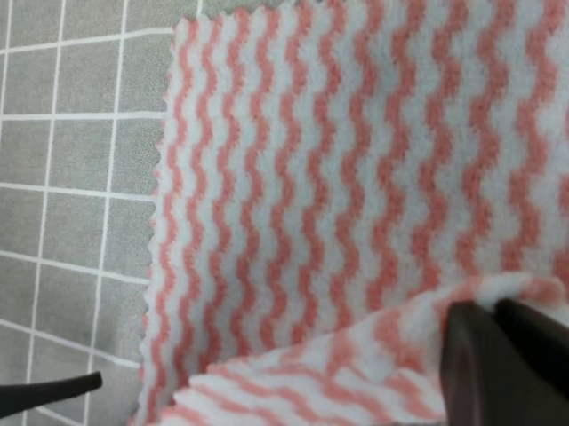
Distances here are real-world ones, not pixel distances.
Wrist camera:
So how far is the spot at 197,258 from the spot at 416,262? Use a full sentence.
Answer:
The spot at 416,262 lies at a distance from the spot at 197,258 of about 9.5cm.
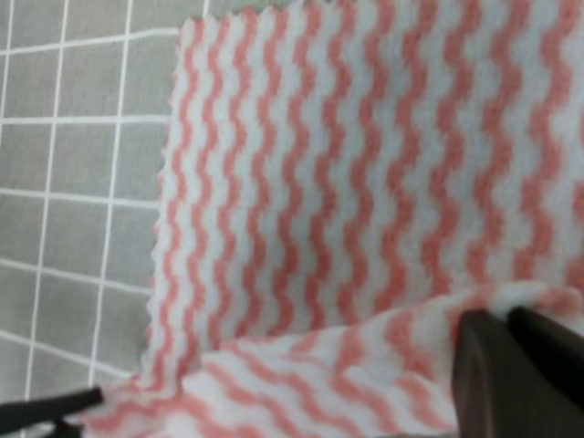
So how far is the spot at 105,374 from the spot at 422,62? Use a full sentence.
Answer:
The spot at 422,62 lies at a distance from the spot at 105,374 of about 19.6cm.
